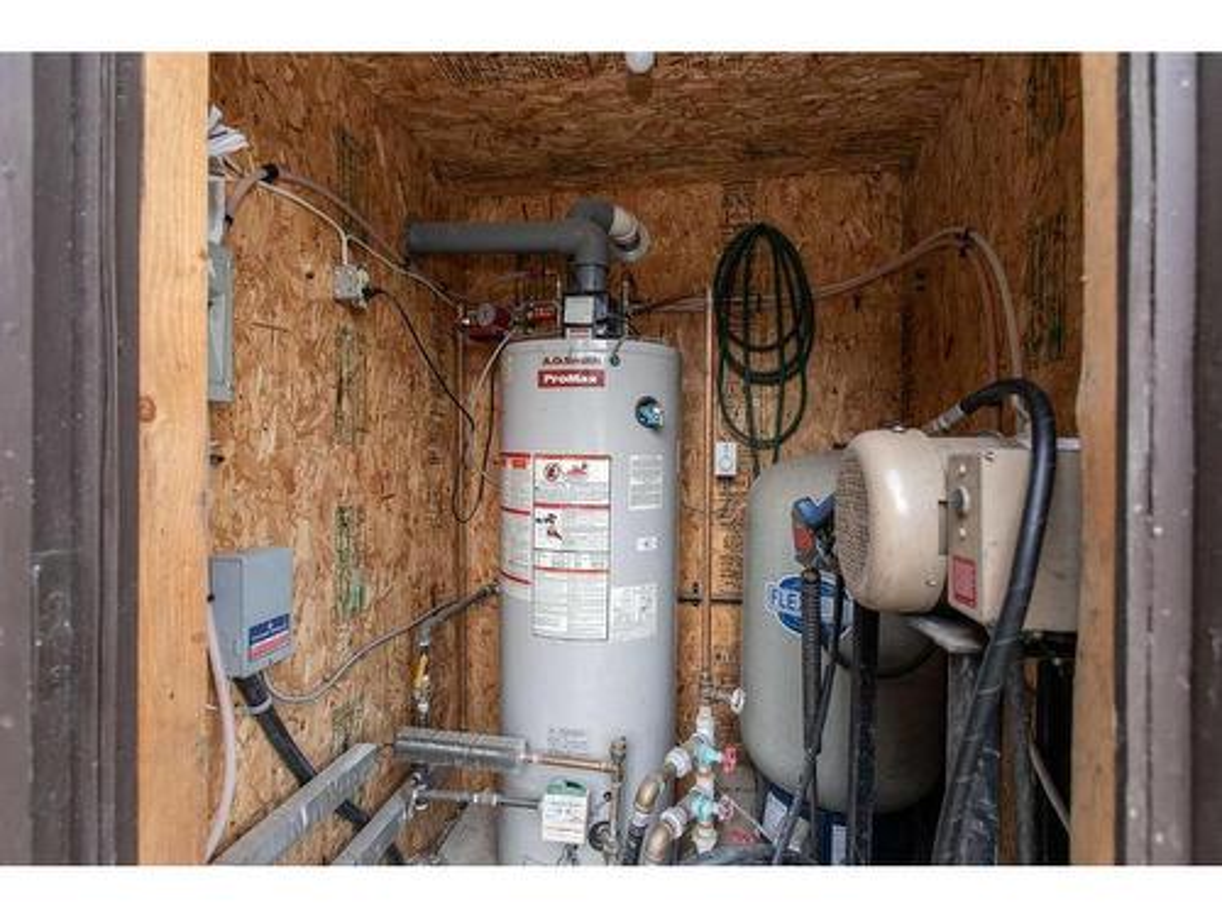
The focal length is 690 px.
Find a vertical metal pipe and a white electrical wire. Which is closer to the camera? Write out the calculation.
Vertical metal pipe: at (861, 737), depth ≈ 151.2 cm
White electrical wire: at (226, 739), depth ≈ 135.4 cm
Depths: 135.4 < 151.2
Closer: white electrical wire
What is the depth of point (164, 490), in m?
0.988
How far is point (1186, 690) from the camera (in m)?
0.851
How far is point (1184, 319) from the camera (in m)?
0.853
